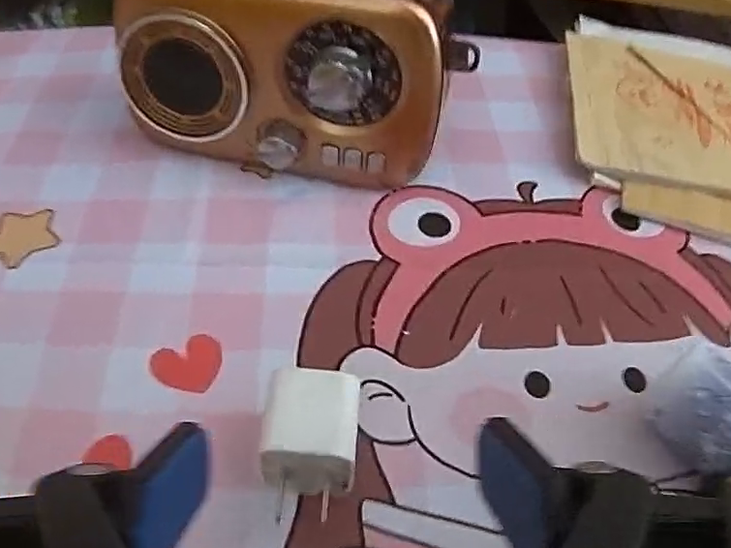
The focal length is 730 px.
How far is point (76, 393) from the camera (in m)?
0.228
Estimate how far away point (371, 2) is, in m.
0.247
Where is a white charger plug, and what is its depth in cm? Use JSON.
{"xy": [312, 430], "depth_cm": 19.6}
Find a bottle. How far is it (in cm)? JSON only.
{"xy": [721, 417], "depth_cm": 19.4}
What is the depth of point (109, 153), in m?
0.318
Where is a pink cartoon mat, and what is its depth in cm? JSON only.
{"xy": [114, 210], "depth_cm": 29.2}
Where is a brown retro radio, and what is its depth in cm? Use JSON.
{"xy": [277, 78], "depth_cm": 27.5}
